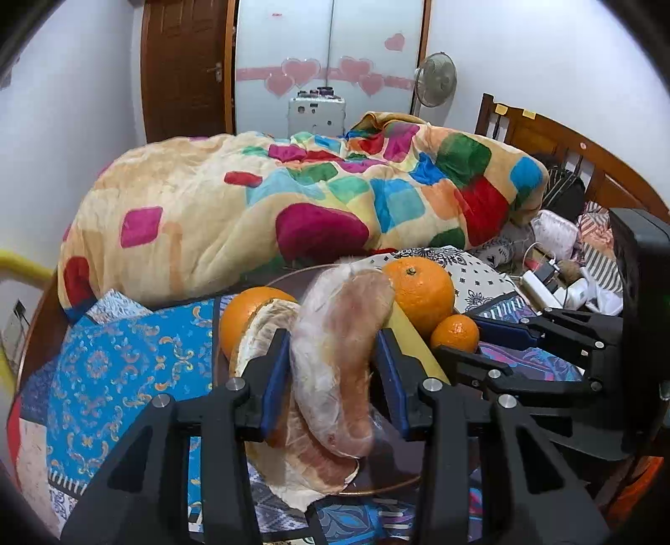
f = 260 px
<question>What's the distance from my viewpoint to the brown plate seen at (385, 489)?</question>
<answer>0.097 m</answer>
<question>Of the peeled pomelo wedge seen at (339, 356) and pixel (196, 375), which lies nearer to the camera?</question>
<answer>The peeled pomelo wedge seen at (339, 356)</answer>
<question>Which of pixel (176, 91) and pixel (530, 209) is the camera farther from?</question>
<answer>Pixel (176, 91)</answer>
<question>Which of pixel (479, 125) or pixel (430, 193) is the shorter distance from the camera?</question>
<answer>Pixel (430, 193)</answer>
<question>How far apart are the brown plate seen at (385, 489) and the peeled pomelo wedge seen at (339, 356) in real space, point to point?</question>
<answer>0.083 m</answer>
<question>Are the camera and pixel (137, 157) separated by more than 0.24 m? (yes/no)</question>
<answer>Yes</answer>
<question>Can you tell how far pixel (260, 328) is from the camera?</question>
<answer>0.124 m</answer>
